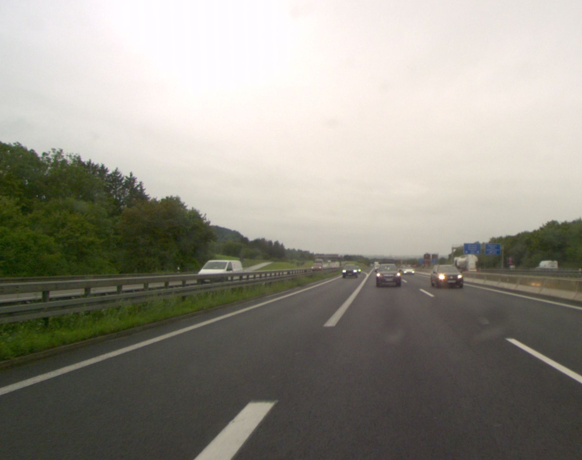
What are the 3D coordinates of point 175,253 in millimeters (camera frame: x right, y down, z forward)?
(-12507, 2978, 52820)

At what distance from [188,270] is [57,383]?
48.8 meters

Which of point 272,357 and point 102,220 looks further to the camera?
point 102,220

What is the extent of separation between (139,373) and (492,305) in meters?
12.2

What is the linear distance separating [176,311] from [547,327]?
11.2 metres

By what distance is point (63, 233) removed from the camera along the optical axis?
128 ft

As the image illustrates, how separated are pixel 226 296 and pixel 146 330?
20.6 feet

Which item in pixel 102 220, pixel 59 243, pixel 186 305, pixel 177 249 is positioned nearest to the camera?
pixel 186 305

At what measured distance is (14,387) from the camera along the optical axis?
7123mm

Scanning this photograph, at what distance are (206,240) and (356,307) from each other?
163 feet

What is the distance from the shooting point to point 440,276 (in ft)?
89.4

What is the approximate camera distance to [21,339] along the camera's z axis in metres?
8.91

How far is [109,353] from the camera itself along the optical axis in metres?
9.49

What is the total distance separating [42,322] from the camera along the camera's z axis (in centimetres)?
980

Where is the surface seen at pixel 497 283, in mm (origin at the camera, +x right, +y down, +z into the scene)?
(13194, 3332, 24605)

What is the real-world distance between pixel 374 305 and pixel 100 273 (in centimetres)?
2934

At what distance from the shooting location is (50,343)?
31.3 feet

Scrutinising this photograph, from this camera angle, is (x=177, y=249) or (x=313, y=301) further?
(x=177, y=249)

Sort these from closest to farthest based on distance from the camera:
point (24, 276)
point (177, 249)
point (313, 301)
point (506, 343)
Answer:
point (506, 343) → point (313, 301) → point (24, 276) → point (177, 249)

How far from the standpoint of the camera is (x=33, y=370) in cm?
852

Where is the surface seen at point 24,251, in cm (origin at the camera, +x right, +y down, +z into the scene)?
(-1735, 169, 3326)

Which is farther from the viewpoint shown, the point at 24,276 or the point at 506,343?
the point at 24,276

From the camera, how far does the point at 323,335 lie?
33.2 feet
